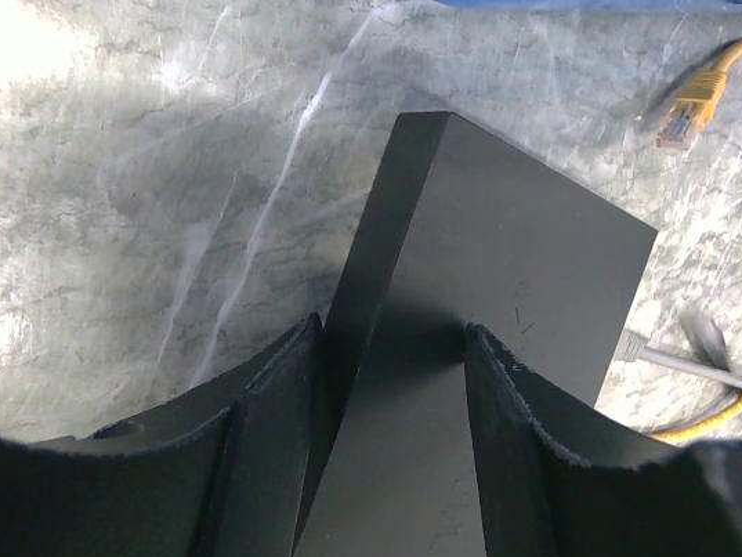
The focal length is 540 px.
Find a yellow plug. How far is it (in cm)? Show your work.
Pixel: (697, 102)
Endpoints: (674, 100), (710, 118)
Size in the image = √((710 − 674)² + (118 − 100)²) = 40 px
Real size ≈ 1.4 cm
Distance from the camera = focal length × real size ÷ size in the image = 540 × 1.4 ÷ 40 = 18.9 cm
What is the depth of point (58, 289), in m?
0.118
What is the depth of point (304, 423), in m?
0.127
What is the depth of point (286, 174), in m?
0.140
